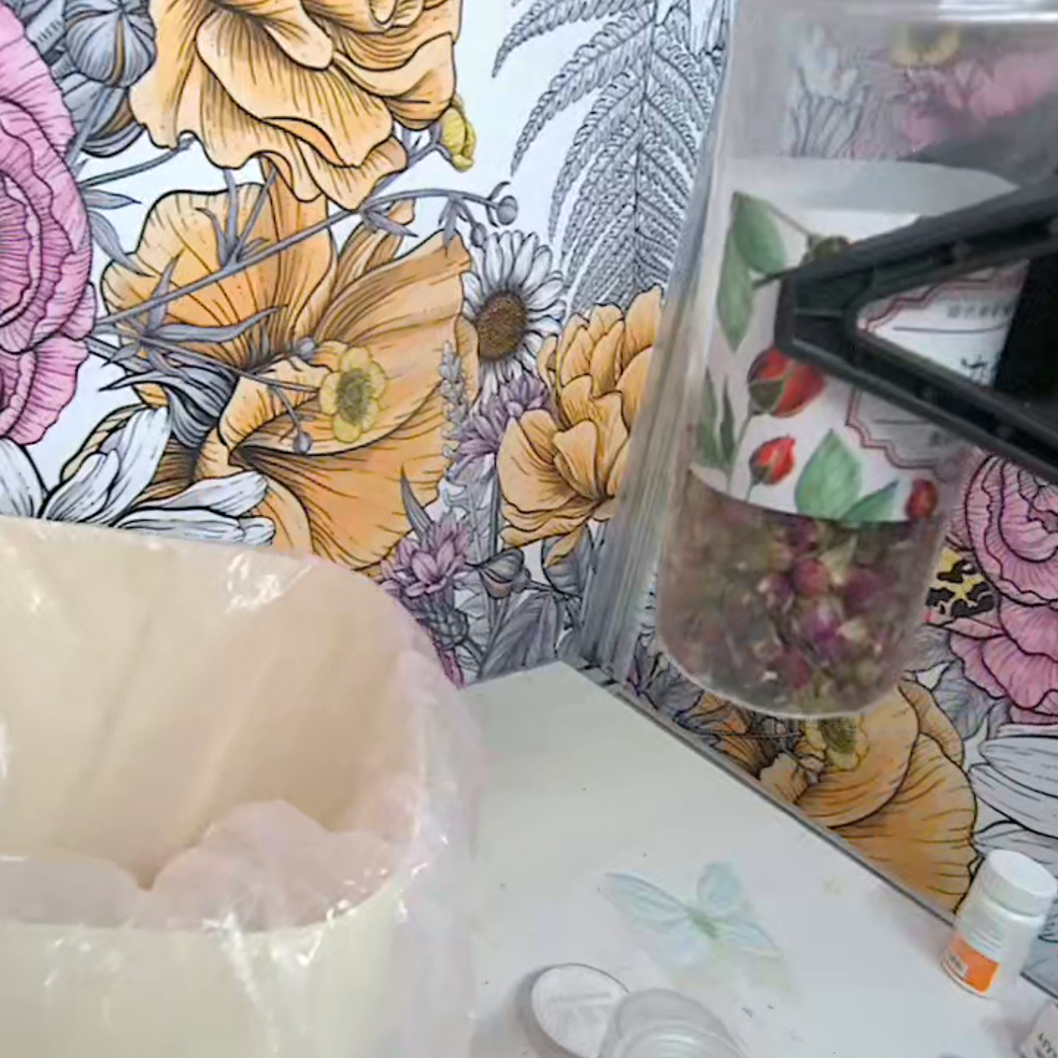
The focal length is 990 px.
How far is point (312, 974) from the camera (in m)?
0.222
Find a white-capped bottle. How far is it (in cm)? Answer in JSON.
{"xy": [1001, 926], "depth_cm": 63.8}
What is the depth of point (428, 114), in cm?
68.2
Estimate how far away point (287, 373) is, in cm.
69.1
